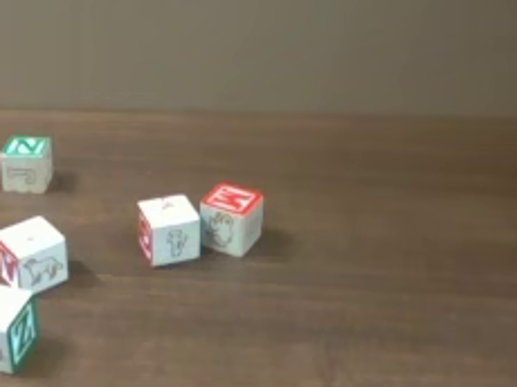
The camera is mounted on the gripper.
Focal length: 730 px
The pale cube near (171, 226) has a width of 0.035 m.
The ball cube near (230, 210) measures 0.037 m across.
